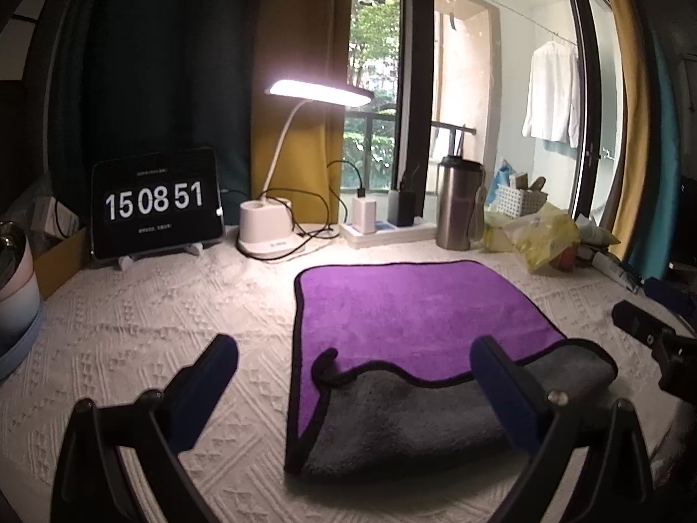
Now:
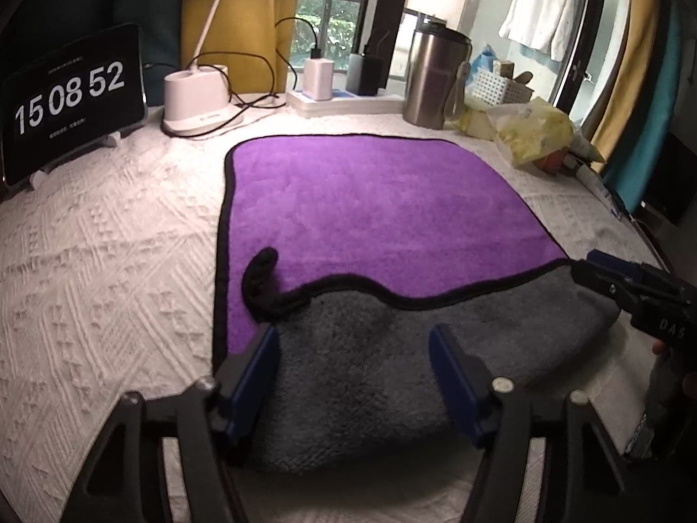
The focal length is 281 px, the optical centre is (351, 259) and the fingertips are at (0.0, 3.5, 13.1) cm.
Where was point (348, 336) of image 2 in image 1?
[379, 393]
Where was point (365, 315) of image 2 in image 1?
[390, 383]
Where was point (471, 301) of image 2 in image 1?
[471, 381]
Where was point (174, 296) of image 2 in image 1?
[260, 372]
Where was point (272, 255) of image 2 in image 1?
[334, 352]
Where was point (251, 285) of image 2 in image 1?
[318, 369]
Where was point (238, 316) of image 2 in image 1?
[307, 387]
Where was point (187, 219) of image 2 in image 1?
[268, 324]
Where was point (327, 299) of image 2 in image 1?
[367, 374]
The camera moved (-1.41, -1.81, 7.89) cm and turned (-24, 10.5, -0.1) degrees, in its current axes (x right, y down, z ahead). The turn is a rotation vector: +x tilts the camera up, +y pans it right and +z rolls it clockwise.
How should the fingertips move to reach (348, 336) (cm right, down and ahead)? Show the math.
Match in image 1: (379, 393)
Lens distortion: too large to triangulate
Depth ~ 10.7 cm
Right of the camera = (x - centre x) * depth / focal length = (348 - 351) * 10.7 / 281 = -0.1 cm
Down from the camera = (y - centre y) * depth / focal length = (336 - 259) * 10.7 / 281 = 2.9 cm
Offset = (right, down, depth) - fingertips = (-0.1, 2.9, 10.7) - (0.0, 3.5, 13.1) = (-0.1, -0.6, -2.4) cm
Between the fingers? maybe
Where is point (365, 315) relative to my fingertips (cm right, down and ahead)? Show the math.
Match in image 1: (390, 383)
Lens distortion: too large to triangulate
Depth ~ 11.4 cm
Right of the camera = (x - centre x) * depth / focal length = (365 - 351) * 11.4 / 281 = 0.6 cm
Down from the camera = (y - centre y) * depth / focal length = (315 - 259) * 11.4 / 281 = 2.3 cm
Offset = (right, down, depth) - fingertips = (0.6, 2.3, 11.4) - (0.0, 3.5, 13.1) = (0.6, -1.2, -1.7) cm
Between the fingers? maybe
